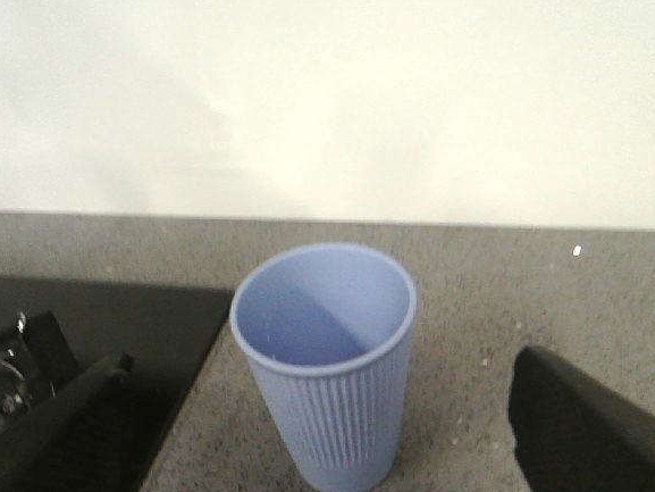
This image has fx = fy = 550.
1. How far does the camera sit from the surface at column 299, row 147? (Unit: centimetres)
Around 46.1 cm
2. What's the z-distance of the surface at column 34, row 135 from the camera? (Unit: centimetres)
Around 50.8 cm
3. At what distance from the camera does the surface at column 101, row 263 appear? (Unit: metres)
Around 0.483 m
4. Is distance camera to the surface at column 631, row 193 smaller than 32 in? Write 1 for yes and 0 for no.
1
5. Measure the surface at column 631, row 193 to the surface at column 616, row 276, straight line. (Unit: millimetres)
Around 72 mm
